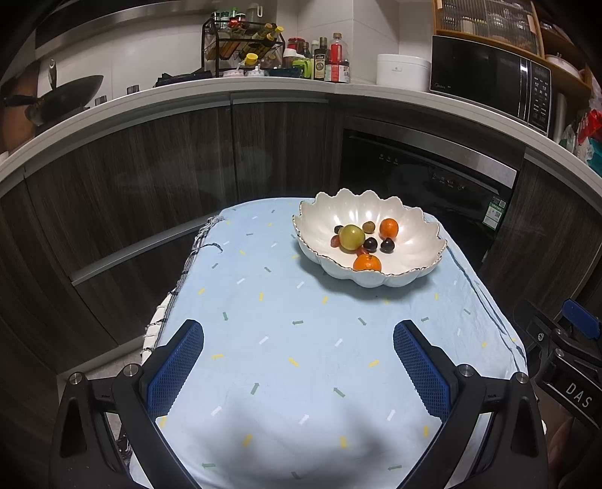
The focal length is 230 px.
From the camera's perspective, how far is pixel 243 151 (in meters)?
0.599

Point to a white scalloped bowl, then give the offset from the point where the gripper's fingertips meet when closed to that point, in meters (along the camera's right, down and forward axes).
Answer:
(414,241), offset (0.245, -0.068, 0.303)

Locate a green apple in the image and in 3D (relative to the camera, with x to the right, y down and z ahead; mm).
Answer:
(352, 237), at (100, -35, 400)

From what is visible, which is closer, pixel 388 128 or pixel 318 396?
pixel 318 396

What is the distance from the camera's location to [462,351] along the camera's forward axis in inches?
9.81

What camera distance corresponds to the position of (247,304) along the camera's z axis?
1.089 ft

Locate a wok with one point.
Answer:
(64, 98)

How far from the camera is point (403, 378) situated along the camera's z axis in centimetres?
23.4

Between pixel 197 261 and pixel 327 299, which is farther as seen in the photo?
pixel 197 261

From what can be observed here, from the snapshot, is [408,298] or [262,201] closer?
[408,298]

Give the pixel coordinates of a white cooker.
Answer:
[403,70]

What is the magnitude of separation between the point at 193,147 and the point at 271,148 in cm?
24.0

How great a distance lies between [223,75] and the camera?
0.641 meters

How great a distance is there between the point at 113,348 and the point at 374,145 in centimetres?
115.4

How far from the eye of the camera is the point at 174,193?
21.13 inches

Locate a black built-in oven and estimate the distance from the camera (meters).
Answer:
(421, 177), 0.573 meters

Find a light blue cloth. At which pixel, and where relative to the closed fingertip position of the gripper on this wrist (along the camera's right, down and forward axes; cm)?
(294, 339), offset (-0.2, 7.2, 15.8)

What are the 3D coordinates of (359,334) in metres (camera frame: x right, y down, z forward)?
(0.087, 0.105, 0.293)

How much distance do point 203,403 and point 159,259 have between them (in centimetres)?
51.5

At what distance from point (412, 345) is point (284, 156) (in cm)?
71.3

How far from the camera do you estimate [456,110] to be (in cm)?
37.2

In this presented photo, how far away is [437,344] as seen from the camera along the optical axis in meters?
0.266

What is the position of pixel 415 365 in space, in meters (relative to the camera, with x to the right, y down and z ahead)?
(0.052, 0.047, 0.083)
